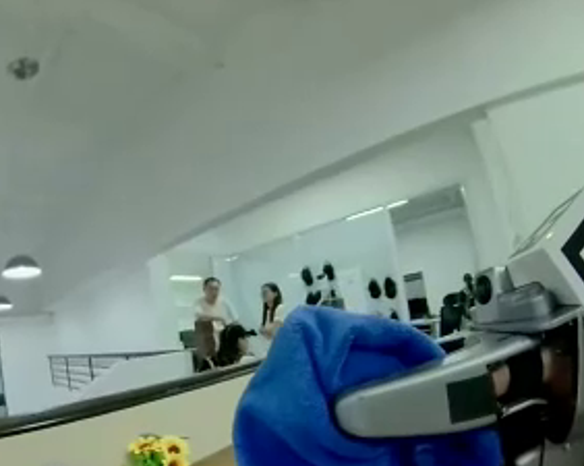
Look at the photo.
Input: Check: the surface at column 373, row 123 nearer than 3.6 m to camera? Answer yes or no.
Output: yes
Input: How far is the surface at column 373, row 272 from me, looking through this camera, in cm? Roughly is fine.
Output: Approximately 412 cm.
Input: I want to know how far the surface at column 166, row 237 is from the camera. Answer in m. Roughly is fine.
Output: Estimated at 3.07 m.
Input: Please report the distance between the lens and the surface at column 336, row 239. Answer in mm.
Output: 4447 mm or so.
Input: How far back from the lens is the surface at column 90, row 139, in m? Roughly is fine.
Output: Maybe 3.09 m.
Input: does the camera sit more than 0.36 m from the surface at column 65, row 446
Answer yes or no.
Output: yes
